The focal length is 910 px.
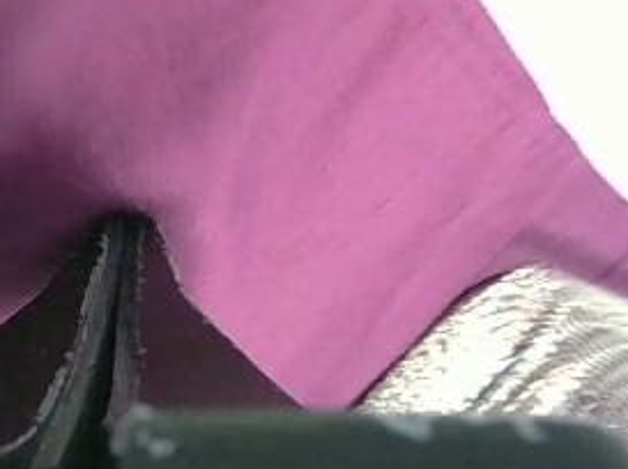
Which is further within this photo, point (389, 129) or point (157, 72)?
point (389, 129)

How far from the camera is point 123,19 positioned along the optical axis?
0.11 metres

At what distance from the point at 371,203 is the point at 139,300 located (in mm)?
109

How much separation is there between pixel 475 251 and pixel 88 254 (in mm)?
177

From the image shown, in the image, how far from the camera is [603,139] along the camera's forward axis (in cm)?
29.3

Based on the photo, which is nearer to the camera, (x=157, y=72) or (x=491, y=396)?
(x=157, y=72)

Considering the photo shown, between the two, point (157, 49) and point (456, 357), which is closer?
point (157, 49)

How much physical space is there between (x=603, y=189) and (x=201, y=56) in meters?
0.24

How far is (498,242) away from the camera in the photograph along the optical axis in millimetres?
290

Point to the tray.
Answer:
(557,339)

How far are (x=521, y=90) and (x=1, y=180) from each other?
0.464 ft

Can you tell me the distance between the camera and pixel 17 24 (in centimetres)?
10.2

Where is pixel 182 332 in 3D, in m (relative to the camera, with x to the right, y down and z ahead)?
(-0.014, 0.010, 0.095)

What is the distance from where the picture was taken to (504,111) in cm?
22.4

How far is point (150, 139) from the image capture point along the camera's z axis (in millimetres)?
134

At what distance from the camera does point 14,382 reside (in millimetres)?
80

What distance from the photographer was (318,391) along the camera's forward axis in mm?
268

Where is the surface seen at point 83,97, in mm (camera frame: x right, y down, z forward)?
(-31, -18, 118)
